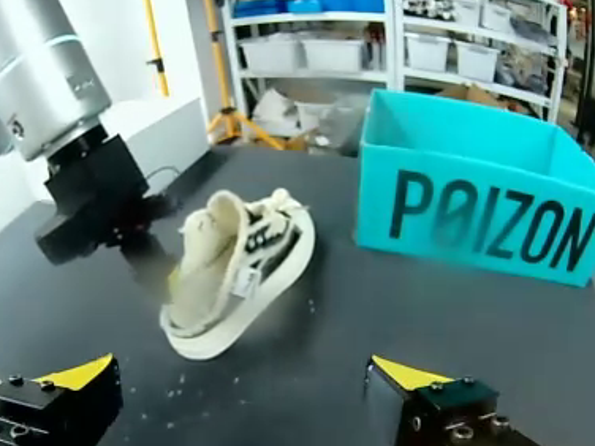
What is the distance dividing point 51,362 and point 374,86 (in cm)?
251.6

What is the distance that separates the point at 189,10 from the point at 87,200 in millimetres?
2357

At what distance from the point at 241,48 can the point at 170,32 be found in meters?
0.559

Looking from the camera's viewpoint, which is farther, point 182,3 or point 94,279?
point 182,3

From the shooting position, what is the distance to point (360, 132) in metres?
1.946

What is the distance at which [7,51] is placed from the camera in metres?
0.158

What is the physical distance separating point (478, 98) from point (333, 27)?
118.8cm

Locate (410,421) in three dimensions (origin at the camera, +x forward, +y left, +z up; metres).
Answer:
(0.079, -0.034, -0.055)

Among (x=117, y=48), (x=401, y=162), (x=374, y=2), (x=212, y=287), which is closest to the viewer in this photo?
(x=212, y=287)

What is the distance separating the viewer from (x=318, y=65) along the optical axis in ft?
7.235

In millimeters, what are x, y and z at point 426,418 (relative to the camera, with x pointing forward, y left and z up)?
(73, -36, -50)

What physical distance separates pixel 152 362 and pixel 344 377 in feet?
0.684

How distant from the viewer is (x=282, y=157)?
722mm

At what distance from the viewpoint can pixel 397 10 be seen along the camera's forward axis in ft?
5.792

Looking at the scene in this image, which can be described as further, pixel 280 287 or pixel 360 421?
pixel 280 287

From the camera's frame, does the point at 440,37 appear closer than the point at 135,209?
No

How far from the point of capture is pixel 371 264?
443 millimetres

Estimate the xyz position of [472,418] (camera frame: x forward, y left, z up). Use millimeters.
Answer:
(69, -49, -50)

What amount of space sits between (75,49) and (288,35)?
2.352 metres

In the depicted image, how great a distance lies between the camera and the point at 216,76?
2.360 m

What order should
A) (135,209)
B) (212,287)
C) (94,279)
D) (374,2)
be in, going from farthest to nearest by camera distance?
(374,2)
(94,279)
(212,287)
(135,209)

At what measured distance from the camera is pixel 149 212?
272 mm

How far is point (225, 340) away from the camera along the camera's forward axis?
13.00 inches
